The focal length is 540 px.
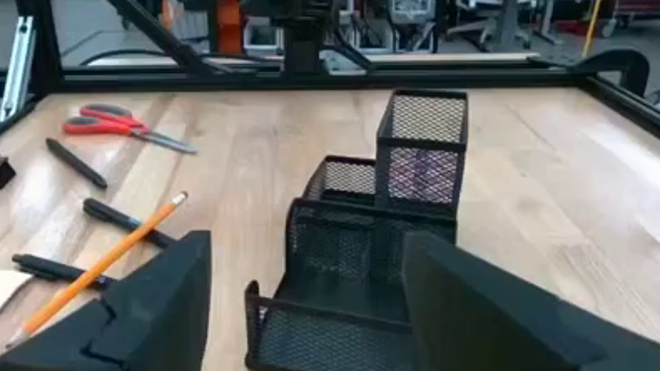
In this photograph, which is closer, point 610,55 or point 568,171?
point 568,171

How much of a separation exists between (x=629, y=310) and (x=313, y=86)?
1.545 ft

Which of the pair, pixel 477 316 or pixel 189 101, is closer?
pixel 477 316

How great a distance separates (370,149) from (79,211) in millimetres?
286

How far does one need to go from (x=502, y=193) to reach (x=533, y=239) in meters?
0.073

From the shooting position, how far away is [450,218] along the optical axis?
35.3 cm

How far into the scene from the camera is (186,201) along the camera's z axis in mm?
454

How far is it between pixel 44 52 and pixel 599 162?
667 millimetres

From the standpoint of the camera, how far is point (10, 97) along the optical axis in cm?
61.6

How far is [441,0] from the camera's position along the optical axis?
2.275 m

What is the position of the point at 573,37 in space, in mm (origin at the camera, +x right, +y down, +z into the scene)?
(1809, -1118, 4289)

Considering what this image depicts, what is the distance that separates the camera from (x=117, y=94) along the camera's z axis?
706 millimetres

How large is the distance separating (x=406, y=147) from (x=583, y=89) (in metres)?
0.504

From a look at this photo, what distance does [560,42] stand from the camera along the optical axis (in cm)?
412.4

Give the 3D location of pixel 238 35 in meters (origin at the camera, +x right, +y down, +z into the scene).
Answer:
(-0.434, -0.701, 2.473)

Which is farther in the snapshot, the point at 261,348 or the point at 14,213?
the point at 14,213

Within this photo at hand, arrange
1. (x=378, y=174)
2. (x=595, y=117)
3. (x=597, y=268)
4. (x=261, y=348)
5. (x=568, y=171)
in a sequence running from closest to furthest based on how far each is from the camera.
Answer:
(x=261, y=348) < (x=378, y=174) < (x=597, y=268) < (x=568, y=171) < (x=595, y=117)

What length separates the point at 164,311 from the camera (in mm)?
70

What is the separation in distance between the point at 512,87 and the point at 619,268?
0.399m

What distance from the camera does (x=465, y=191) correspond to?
48.5cm

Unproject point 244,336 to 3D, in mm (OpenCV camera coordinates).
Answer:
(-51, 88, 317)

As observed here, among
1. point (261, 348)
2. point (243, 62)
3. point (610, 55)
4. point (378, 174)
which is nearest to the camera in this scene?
point (261, 348)

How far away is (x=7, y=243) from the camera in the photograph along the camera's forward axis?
0.386m
